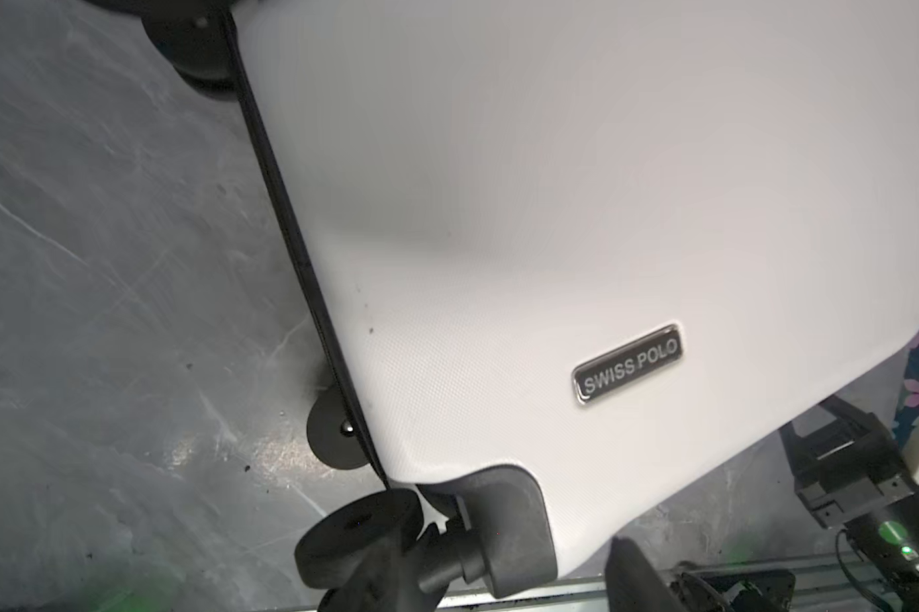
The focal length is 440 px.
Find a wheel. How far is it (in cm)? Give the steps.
Pixel: (332, 436)
Opposite edges: (317, 400), (345, 469)
Apparent span = √((345 - 317)² + (469 - 400)²) = 74 px
Physical span ≈ 5.3 cm
Depth = focal length × physical span / apparent span = 440 × 5.3 / 74 = 31.5 cm
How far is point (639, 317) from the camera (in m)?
0.181
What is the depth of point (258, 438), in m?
0.337
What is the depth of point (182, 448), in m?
0.319
